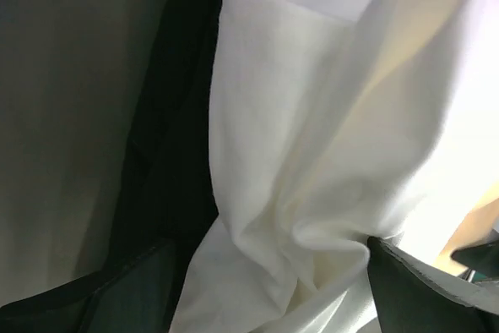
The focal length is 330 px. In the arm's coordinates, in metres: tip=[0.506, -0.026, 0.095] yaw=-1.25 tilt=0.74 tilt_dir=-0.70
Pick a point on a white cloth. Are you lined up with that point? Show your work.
White cloth: pixel (355, 114)
Spot straight below the gripper: (269, 245)
Offset right in the image ~ 0.033 m
Offset up in the image ~ 0.057 m
Image right, in the arm's axes = (cos(yaw), sin(yaw)) = (cos(-1.25), sin(-1.25)) = (0.315, -0.949)
Image up, in the arm's axes = (-sin(yaw), cos(yaw)) = (0.949, 0.315)
Move = offset right * image right + offset up * image up = 0.033 * (0.315, -0.949) + 0.057 * (0.949, 0.315) = (0.064, -0.013) m
New position = tip + move = (0.506, -0.026) + (0.064, -0.013) = (0.570, -0.039) m
Distance to move = sqrt(0.064**2 + (-0.013)**2) = 0.065 m
Lined up (within 0.02 m)? 0.065 >= 0.02, so no
